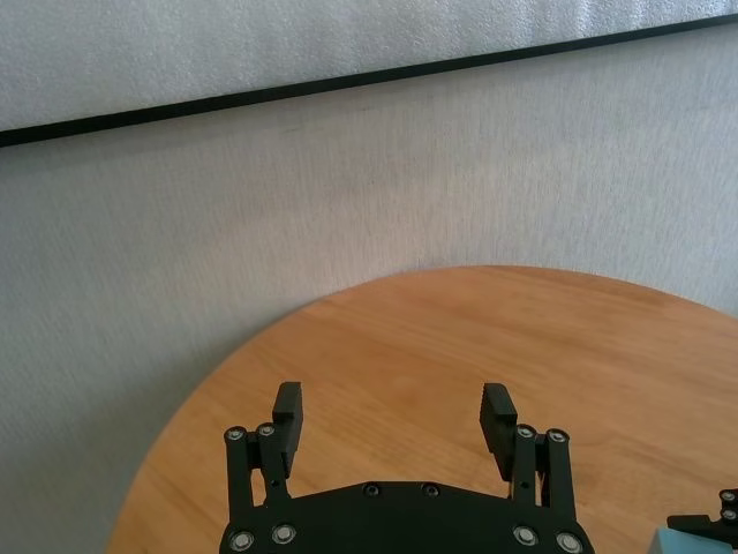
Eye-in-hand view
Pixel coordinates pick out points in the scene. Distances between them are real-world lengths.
Going straight from pixel (x=165, y=238) to pixel (x=657, y=341) covers 0.494 m.
From the viewpoint of this photo, pixel (x=409, y=525) is 0.099 m away.
From the camera's viewpoint, the closer of pixel (x=543, y=92) and pixel (x=165, y=238) is pixel (x=165, y=238).
Of pixel (x=657, y=341) and pixel (x=612, y=453), the more distant from the viewpoint is pixel (x=657, y=341).
As far as I can tell, pixel (x=68, y=129) is 0.357 m from the camera.
As the crow flies, pixel (x=543, y=92) to pixel (x=409, y=525) is 0.597 m.
The camera sees pixel (x=218, y=34) at a depth of 0.376 m.
